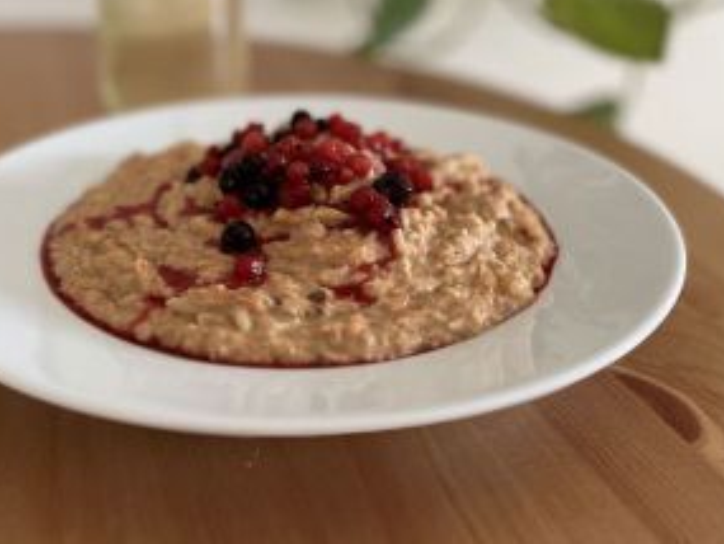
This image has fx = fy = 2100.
Question: Taking depth into account, what's the distance between the white plate near 191,395 and the creamy oat porridge near 301,250, in inches? Answer in a sentence.
Answer: The actual distance between the white plate near 191,395 and the creamy oat porridge near 301,250 is close to 4 in.

Question: Estimate how far the mixed berry topping near 306,179 lies from the pale yellow liquid near 168,16 in the physical scene. Measure in inches. Answer in a sentence.
Answer: The 3D distance between the pale yellow liquid near 168,16 and the mixed berry topping near 306,179 comes to 9 in.

Question: Give the range difference of the pale yellow liquid near 168,16 relative to the creamy oat porridge near 301,250. Measure in inches. Answer in a sentence.
Answer: The depth offset of the pale yellow liquid near 168,16 relative to the creamy oat porridge near 301,250 is 9 in.

